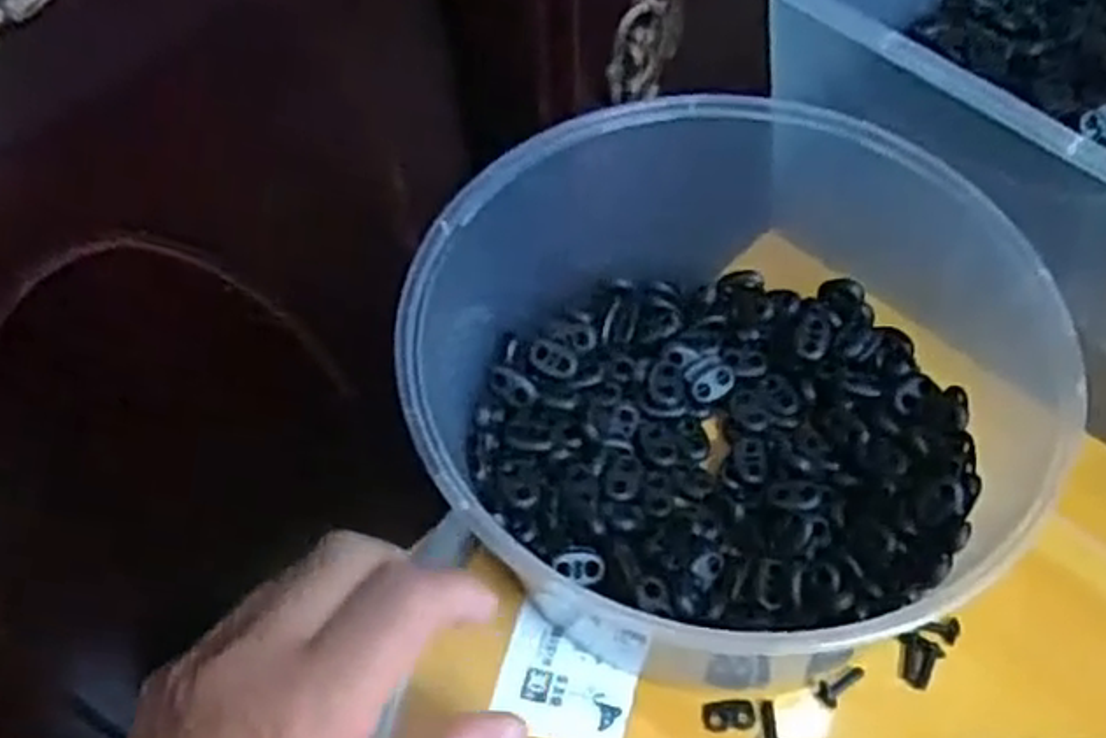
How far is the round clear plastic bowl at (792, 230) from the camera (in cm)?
43.8
